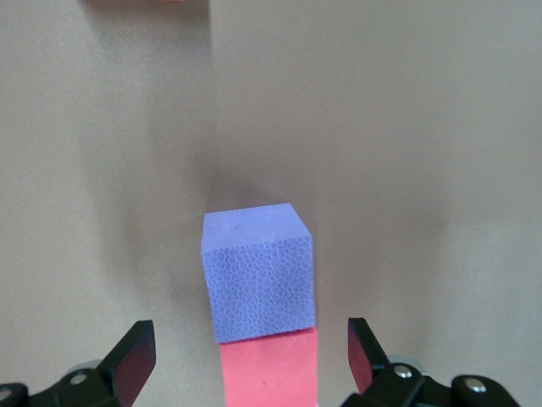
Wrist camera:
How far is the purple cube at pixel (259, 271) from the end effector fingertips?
Approx. 2.6 centimeters.
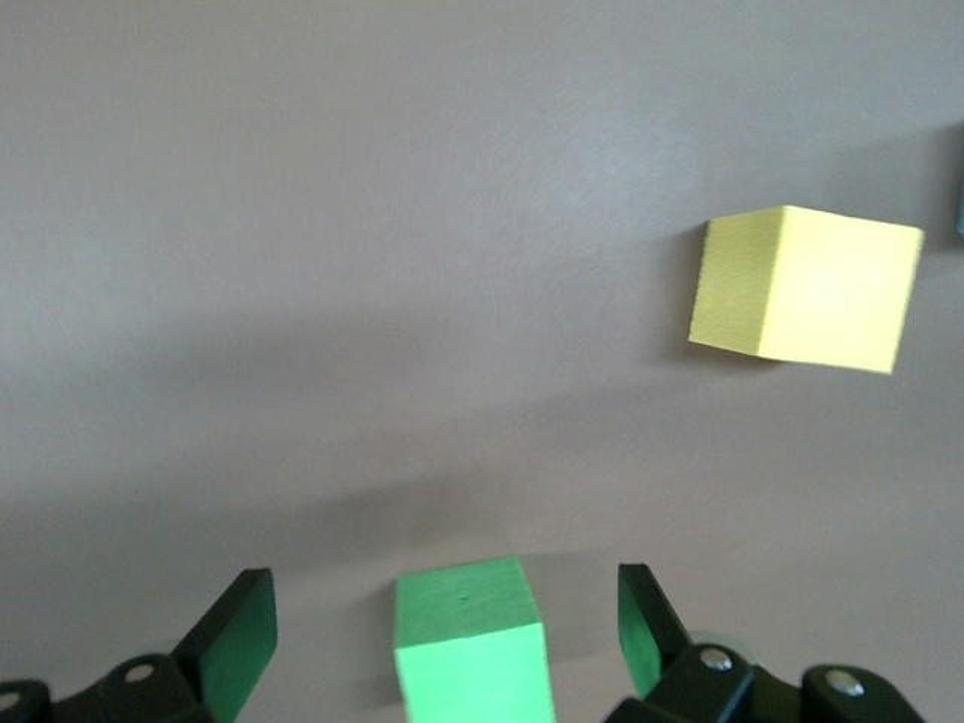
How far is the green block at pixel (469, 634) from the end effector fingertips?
Approx. 9.6 centimeters.
